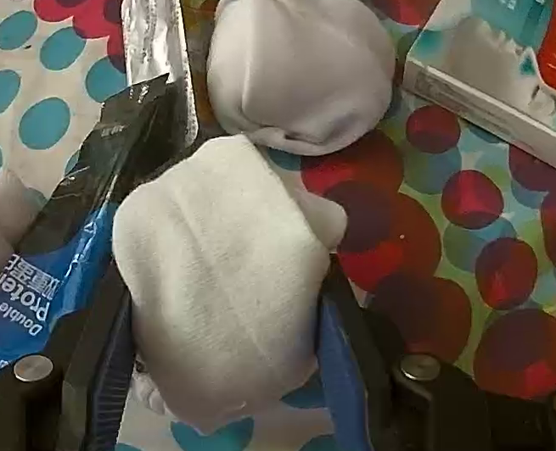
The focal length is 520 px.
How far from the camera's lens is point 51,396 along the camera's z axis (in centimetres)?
7.4

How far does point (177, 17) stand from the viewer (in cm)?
15.9

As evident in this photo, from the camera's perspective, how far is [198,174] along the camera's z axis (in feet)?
0.391

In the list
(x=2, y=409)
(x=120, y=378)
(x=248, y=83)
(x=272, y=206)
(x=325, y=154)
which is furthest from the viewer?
(x=325, y=154)

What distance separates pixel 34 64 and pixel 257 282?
0.165 m

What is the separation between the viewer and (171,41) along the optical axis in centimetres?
16.4

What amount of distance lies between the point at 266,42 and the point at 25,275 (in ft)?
0.340

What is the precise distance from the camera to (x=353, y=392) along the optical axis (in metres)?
0.079

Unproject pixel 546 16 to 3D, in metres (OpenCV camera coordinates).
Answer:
(0.104, -0.074, 0.168)

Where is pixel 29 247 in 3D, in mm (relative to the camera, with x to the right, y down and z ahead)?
(-80, 9, 156)

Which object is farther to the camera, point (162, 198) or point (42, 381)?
point (162, 198)

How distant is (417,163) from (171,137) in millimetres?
83

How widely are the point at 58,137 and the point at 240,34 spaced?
8.9 centimetres

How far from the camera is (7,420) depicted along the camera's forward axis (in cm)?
6.4

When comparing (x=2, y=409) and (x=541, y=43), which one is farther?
(x=541, y=43)

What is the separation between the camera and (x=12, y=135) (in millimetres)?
193

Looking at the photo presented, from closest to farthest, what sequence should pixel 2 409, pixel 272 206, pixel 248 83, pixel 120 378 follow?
pixel 2 409 → pixel 120 378 → pixel 272 206 → pixel 248 83

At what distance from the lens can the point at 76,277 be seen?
5.70 inches

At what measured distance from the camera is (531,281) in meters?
0.156

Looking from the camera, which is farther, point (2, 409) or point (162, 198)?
point (162, 198)

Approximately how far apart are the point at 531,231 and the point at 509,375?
4.7cm

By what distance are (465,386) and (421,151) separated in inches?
4.50

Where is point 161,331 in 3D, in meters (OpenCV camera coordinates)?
(-0.023, 0.022, 0.102)
